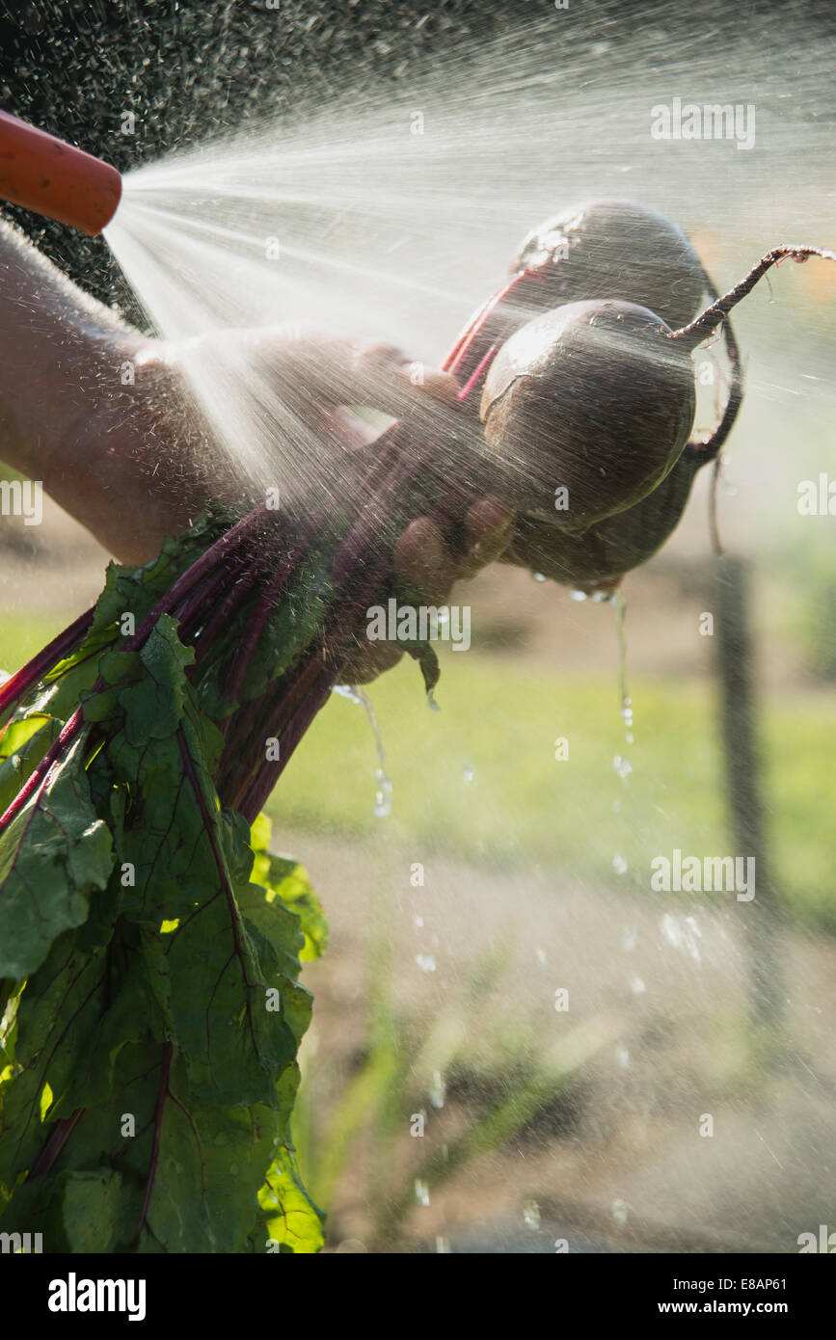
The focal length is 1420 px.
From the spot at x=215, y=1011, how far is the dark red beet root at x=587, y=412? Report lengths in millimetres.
220
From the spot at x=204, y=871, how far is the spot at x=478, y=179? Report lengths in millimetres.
357
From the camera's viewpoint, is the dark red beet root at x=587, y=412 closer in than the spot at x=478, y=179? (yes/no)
yes
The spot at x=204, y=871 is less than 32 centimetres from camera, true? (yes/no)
no
